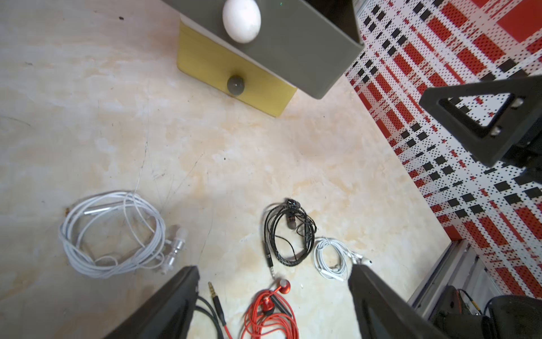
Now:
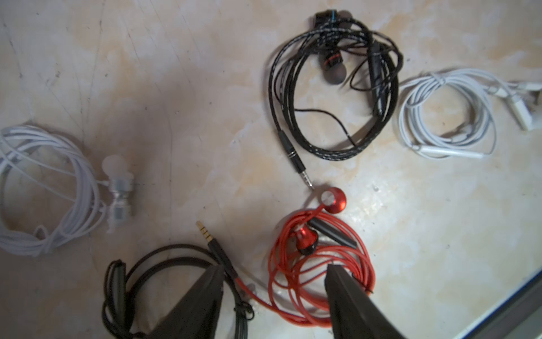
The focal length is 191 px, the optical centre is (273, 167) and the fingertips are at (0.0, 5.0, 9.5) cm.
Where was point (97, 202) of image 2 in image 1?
[158, 252]
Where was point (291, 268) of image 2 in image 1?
[258, 322]
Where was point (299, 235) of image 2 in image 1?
[265, 301]
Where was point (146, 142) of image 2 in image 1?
[196, 225]
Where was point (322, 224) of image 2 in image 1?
[276, 300]
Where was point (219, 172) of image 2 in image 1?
[230, 255]
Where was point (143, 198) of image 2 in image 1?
[183, 258]
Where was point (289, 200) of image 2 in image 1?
[261, 282]
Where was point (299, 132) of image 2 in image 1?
[274, 246]
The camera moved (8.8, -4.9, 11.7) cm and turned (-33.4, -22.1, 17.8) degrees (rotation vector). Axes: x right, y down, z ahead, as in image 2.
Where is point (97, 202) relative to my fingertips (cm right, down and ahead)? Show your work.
In image 1: (158, 252)
Lens distortion: small
With the camera's turn undone = (158, 252) rotated by (33.4, 22.1, -17.8) degrees = (258, 147)
Disparity in x = 258 − 97 = 161 px
Pixels from centre = 258 − 273 = -15 px
Depth = (focal length × move right − pixels from centre × move ahead) / disparity = (191 × 8.8 − (-15) × 11.7) / 161 = (1680.8 − (-175.5)) / 161 = 1856.3 / 161 = 11.5 cm
Right of the camera ≈ -10.7 cm
Down from the camera ≈ 2.0 cm
From the fingertips = (right, down, depth) − fingertips = (-10.7, 2.0, 11.5) − (0.0, 5.0, 9.5) = (-10.7, -3.0, 2.0) cm
Between the fingers? no
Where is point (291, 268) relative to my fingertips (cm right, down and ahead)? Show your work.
In image 1: (258, 322)
Lens distortion: small
With the camera's turn undone = (258, 322) rotated by (33.4, 22.1, -17.8) degrees = (355, 179)
Disparity in y = 179 − 268 = -89 px
Pixels from centre = 179 − 167 = 12 px
Depth = (focal length × move down − pixels from centre × move ahead) / disparity = (191 × (-4.9) − 12 × 11.7) / (-89) = (-935.9 − 140.4) / (-89) = -1076.3 / (-89) = 12.1 cm
Right of the camera ≈ 1.1 cm
Down from the camera ≈ 6.0 cm
From the fingertips = (right, down, depth) − fingertips = (1.1, 6.0, 12.1) − (0.0, 5.0, 9.5) = (1.1, 1.0, 2.6) cm
Between the fingers? no
